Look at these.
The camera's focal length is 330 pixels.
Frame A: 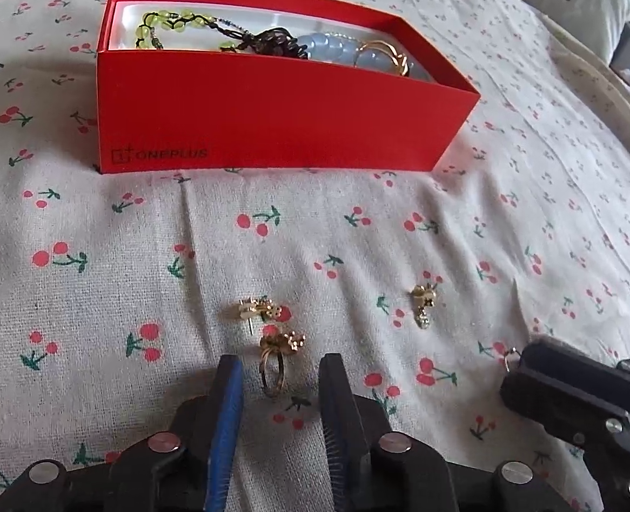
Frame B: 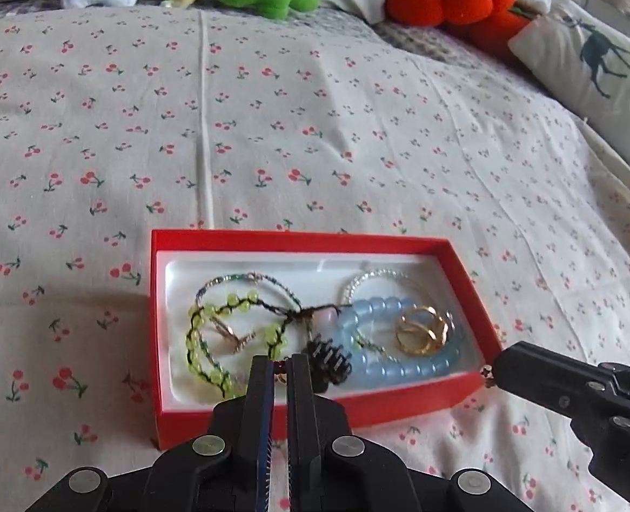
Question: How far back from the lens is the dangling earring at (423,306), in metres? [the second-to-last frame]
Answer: 0.16 m

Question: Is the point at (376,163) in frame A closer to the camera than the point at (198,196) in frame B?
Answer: Yes

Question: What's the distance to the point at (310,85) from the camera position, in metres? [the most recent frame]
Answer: 0.39 m

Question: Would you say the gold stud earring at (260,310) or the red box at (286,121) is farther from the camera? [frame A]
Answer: The red box

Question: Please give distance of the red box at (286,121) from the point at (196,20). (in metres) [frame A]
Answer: 0.07 m

